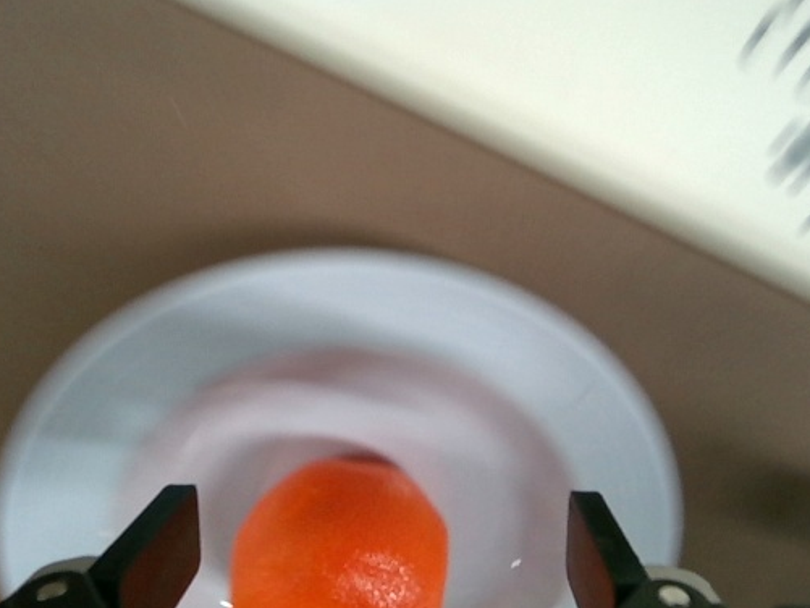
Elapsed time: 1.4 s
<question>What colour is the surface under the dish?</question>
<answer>The surface is brown.</answer>
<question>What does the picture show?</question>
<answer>A round orange object sits in a pale dish on a brown surface, between two gripper fingers, with a white object at the upper right.</answer>
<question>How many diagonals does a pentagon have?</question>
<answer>A pentagon has five diagonals.</answer>
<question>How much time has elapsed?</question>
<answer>1.4 s</answer>
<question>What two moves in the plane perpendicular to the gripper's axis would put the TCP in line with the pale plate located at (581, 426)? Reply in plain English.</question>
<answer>Just 6.4 cm to the right and 1.1 cm up.</answer>
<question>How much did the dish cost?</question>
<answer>Can't tell from the photo.</answer>
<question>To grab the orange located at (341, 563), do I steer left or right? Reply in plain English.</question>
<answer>I'm going with left.</answer>
